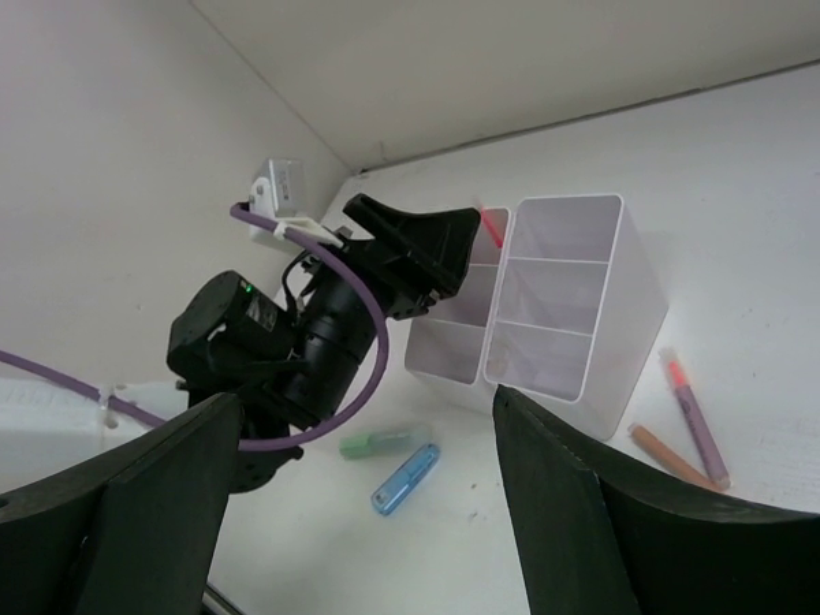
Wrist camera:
1. After a 0.2 meters push forward along its pointing axis, is the end effector still shy of the marker at x=703, y=438? Answer yes or no.
No.
2. Work out how far the gripper fingertips are from the white organizer at x=578, y=306. Answer in m.
The white organizer at x=578, y=306 is 0.361 meters away.
3. How far should the hand move laterally to line up with the marker at x=703, y=438, in m?
Close to 0.235 meters right.
